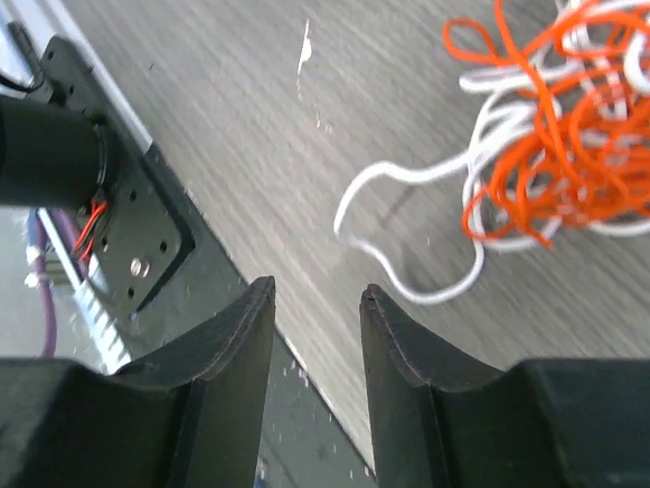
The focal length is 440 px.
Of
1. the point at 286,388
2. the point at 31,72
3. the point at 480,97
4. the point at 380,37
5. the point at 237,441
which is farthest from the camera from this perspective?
the point at 31,72

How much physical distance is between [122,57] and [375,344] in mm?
259

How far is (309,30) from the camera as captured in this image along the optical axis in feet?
0.647

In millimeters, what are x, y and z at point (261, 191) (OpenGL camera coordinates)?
(-31, 25, -213)

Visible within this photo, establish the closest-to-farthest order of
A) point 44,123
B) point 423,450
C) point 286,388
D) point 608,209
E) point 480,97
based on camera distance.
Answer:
point 423,450 < point 608,209 < point 480,97 < point 286,388 < point 44,123

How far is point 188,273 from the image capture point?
24.1 centimetres

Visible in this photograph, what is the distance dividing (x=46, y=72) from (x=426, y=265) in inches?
11.87

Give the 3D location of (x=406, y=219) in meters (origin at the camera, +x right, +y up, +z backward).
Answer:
(0.032, 0.010, -0.174)

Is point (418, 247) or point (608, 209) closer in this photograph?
point (608, 209)

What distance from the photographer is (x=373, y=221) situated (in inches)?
7.14

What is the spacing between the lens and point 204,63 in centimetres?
23.3

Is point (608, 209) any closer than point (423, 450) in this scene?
No

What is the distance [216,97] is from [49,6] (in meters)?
0.200

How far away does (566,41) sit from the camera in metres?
0.139

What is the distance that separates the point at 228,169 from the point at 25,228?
0.730ft

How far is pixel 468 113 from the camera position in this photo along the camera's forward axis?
0.160m

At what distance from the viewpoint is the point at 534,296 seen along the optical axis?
0.149 meters

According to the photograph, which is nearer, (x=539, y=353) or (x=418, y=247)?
(x=539, y=353)

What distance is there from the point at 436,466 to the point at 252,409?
0.186 ft

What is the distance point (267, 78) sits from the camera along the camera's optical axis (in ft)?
0.690

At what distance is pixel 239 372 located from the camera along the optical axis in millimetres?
90

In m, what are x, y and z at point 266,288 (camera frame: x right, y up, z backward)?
(-0.018, -0.014, -0.138)
